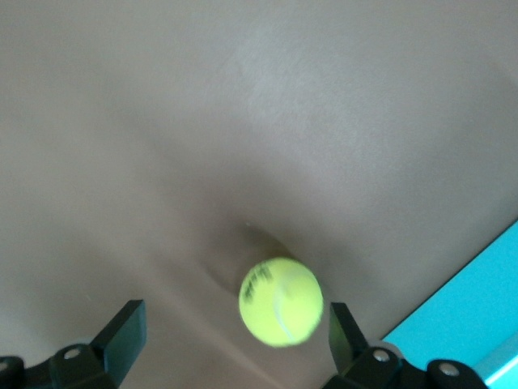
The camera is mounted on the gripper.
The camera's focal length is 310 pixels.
Compared with the fingertips, the yellow-green tennis ball sits off to the side by 2.6 centimeters to the right.
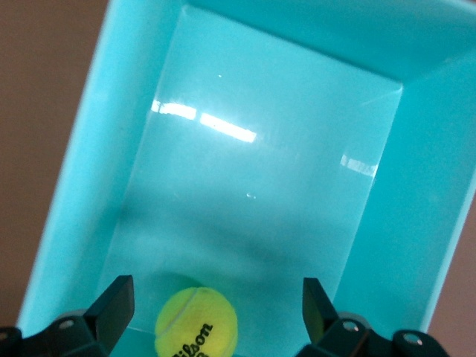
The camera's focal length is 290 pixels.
Compared with the fingertips, the tennis ball sits off to the side by 2.0 centimeters to the left.
